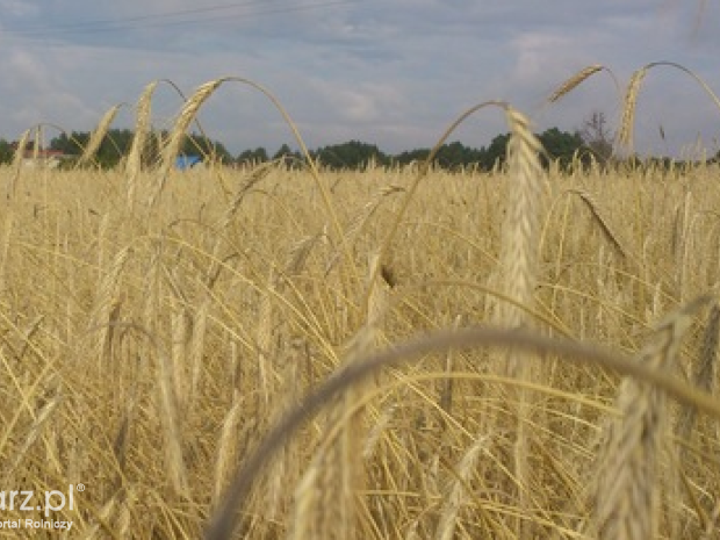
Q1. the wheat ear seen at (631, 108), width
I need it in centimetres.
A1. ~1.2 centimetres

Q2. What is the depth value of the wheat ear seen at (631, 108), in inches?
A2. ~65.9 inches

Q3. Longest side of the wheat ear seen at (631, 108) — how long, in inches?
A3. ~3.5 inches

